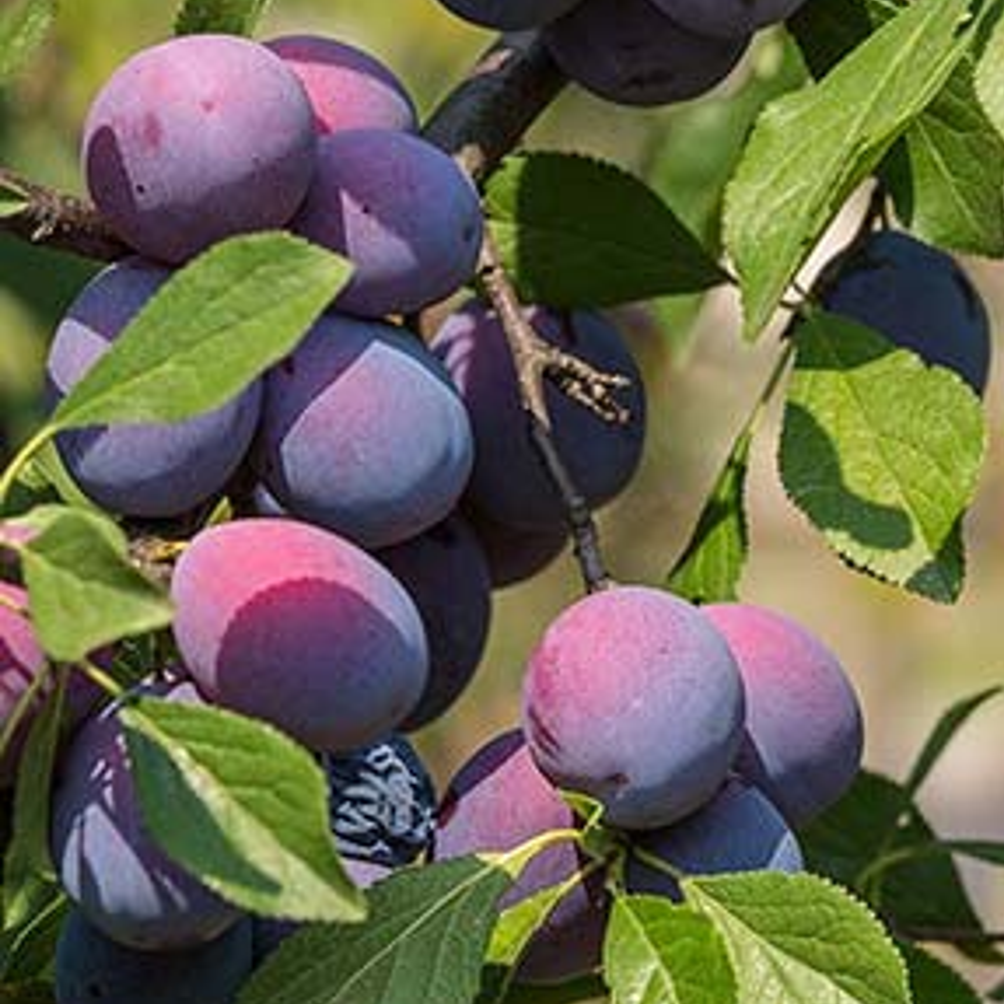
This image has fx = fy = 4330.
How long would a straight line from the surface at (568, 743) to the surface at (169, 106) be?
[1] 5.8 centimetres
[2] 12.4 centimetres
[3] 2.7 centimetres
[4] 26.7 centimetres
[2]
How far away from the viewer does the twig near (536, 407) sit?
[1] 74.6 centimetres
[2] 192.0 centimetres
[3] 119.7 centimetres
[1]
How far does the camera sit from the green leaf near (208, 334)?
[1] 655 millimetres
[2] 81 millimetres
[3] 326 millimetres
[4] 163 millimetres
[1]
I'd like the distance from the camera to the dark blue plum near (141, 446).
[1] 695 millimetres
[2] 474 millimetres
[1]
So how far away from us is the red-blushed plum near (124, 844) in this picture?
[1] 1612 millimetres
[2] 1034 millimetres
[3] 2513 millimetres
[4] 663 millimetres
[4]
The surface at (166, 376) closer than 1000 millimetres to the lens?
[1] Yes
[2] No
[1]
